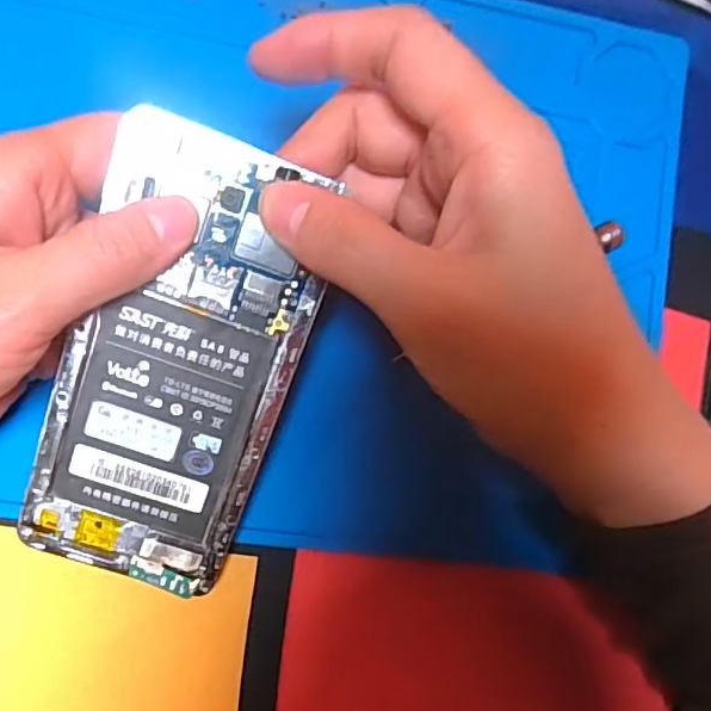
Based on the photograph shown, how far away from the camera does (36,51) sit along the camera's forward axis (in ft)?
0.854

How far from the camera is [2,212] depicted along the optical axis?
171 mm

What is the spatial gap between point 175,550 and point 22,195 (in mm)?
121

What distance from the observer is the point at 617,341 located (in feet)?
0.611

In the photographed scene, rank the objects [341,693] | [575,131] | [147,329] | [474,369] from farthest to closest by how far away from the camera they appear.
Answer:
[575,131]
[341,693]
[147,329]
[474,369]

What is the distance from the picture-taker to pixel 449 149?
193mm

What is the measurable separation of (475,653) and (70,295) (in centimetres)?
20.7

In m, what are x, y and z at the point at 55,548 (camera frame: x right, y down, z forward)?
(-0.103, 0.065, 0.212)

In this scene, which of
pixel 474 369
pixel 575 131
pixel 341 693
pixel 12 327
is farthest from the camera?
pixel 575 131

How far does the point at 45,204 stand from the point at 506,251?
0.122 m

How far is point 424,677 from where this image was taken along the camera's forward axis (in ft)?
0.865

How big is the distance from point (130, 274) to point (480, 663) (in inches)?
7.99

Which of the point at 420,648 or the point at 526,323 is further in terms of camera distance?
the point at 420,648

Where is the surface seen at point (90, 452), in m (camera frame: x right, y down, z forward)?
(-0.087, 0.032, 0.210)

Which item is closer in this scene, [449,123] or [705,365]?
[449,123]

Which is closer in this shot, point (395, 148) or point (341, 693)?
point (395, 148)

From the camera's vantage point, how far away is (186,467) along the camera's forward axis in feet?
0.713

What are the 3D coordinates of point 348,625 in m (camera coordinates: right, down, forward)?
(-0.003, 0.105, 0.254)

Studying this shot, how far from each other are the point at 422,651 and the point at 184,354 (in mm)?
153

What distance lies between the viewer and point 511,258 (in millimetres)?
182

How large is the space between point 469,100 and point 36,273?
11.7cm

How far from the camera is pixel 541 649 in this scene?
0.273 metres

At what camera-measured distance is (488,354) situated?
18.4 cm
